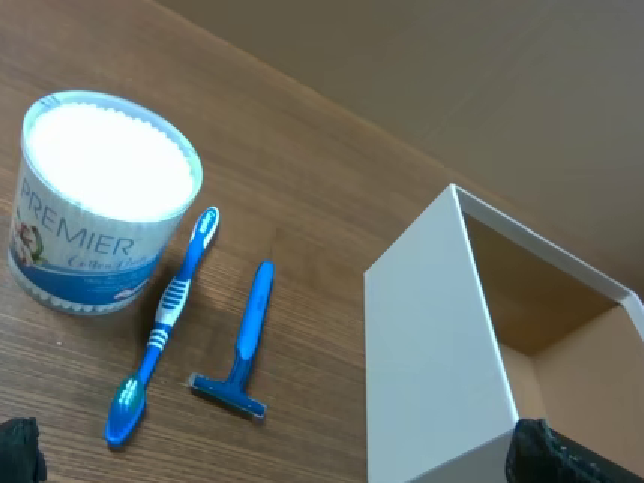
Could you tell me the width of the container @ [81, 254]? Answer: My estimate is 7.1 cm.
real length of the container @ [81, 254]? Answer: Probably 10.9 cm.
